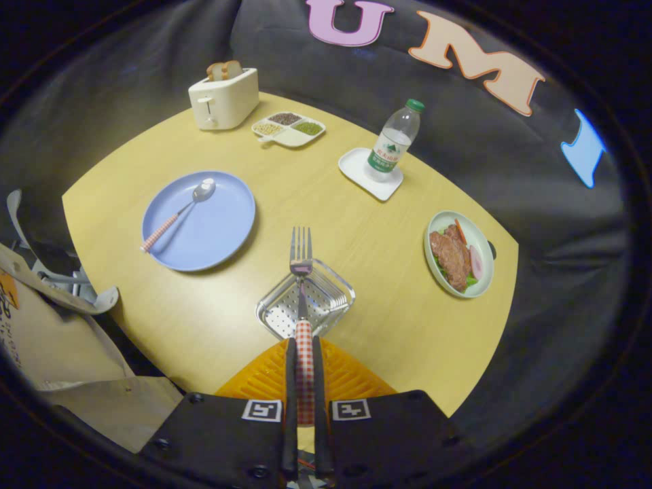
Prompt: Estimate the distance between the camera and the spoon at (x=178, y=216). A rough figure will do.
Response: 32 centimetres

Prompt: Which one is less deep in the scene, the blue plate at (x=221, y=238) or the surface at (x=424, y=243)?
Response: the blue plate at (x=221, y=238)

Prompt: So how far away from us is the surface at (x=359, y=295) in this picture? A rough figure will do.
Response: 35 centimetres

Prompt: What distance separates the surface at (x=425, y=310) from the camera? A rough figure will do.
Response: 36 centimetres

